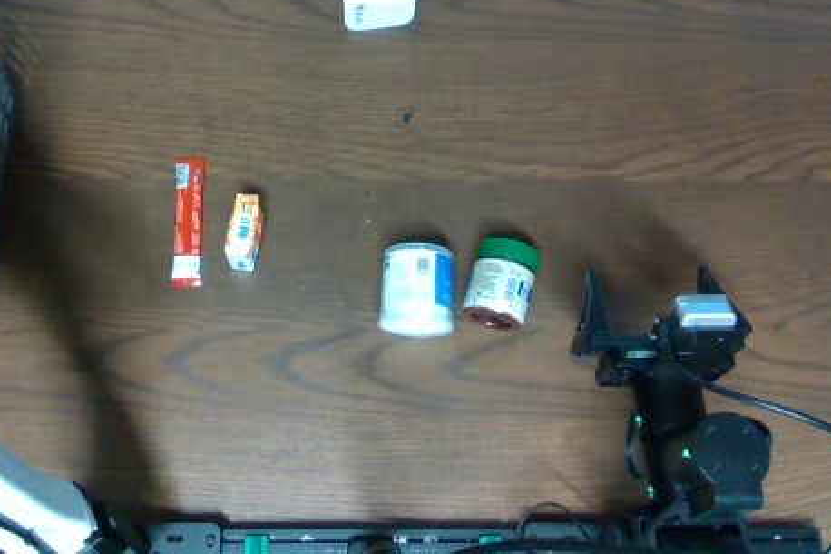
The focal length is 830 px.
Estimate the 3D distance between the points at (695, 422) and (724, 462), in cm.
3.2
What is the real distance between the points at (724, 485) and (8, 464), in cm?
51.7
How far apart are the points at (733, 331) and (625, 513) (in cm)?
18.4
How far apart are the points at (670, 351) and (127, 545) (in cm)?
49.2
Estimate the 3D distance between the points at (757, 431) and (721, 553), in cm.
10.5
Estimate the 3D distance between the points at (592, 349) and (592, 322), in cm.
2.7
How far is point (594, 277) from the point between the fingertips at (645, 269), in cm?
5.3
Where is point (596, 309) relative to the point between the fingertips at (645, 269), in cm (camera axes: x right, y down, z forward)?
-5.8, 3.3, -4.2
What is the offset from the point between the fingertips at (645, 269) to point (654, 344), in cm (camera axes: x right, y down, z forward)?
-1.7, 5.9, -6.6
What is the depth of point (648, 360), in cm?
69.4
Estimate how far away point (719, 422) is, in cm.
60.4
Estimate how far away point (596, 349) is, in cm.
72.2
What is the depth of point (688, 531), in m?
0.651
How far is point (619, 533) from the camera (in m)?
0.706
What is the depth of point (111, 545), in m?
0.684
